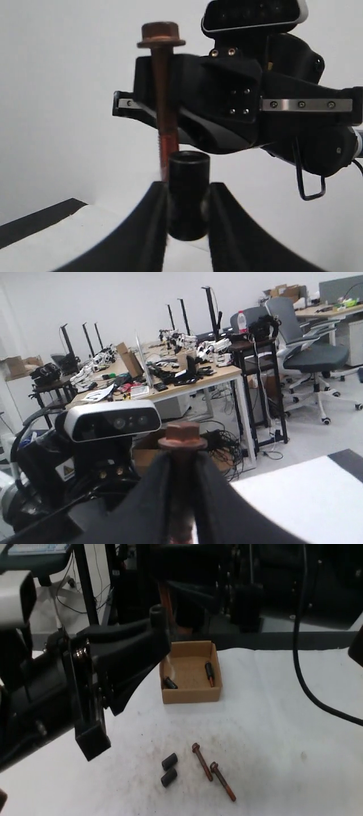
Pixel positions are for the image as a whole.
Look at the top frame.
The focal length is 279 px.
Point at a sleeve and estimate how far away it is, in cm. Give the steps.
Pixel: (188, 193)
Edges: (189, 151), (189, 241)
Size in the image = 241 - 151 = 90 px
Physical size ≈ 3.4 cm
Distance = focal length * physical size / size in the image = 279 * 3.4 / 90 = 10.5 cm
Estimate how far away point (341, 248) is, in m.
0.646
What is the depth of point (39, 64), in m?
0.825
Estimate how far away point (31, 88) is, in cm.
85.0
